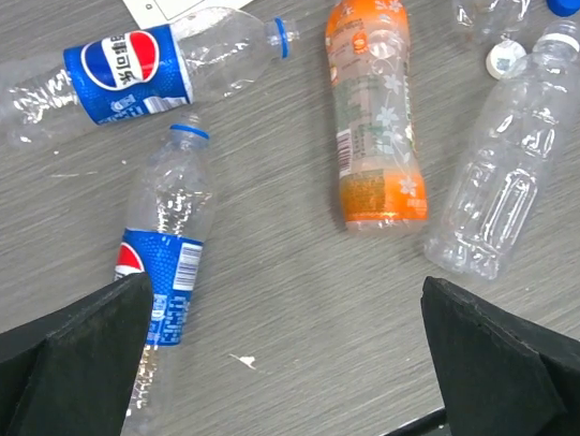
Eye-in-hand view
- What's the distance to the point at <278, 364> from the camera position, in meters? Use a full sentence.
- The point at <278, 364> sits 0.370 meters from the camera.
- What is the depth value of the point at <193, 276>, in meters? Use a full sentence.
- Seen from the camera, the point at <193, 276> lies at a depth of 0.337 meters.
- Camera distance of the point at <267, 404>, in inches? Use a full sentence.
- From the lens, the point at <267, 404> is about 14.5 inches away.
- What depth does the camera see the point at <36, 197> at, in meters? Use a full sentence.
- Looking through the camera, the point at <36, 197> is about 0.374 meters away.
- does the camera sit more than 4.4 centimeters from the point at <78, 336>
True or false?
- true
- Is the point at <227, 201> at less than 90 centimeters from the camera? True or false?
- true
